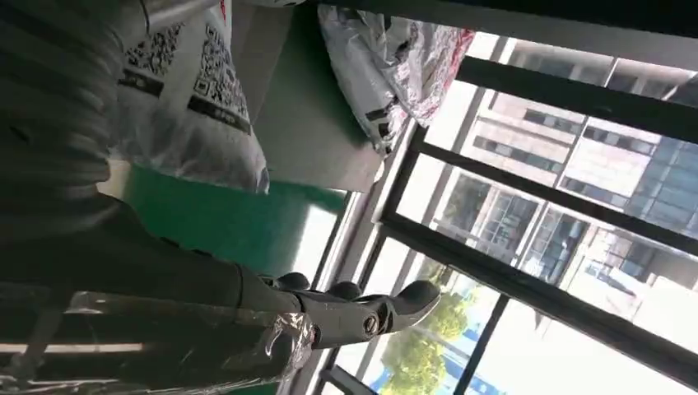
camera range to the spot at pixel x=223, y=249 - 0.514 meters
